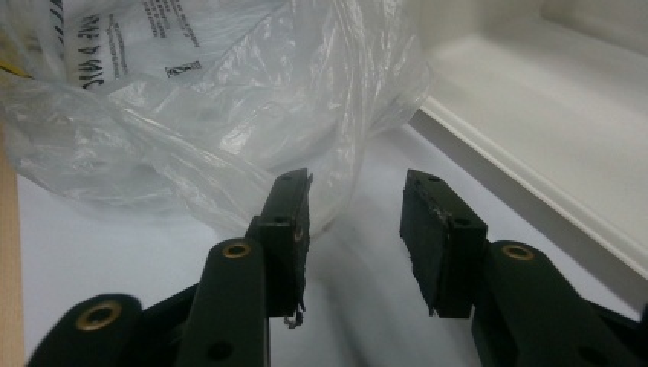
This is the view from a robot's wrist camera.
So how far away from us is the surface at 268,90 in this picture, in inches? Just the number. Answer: 6.2
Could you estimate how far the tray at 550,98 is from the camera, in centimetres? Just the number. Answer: 19.1
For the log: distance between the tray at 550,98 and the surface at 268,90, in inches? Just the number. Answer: 6.4
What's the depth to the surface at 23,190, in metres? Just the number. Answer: 0.160
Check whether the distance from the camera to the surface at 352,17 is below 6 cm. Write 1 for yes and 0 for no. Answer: 0
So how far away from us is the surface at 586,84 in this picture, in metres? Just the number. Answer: 0.198
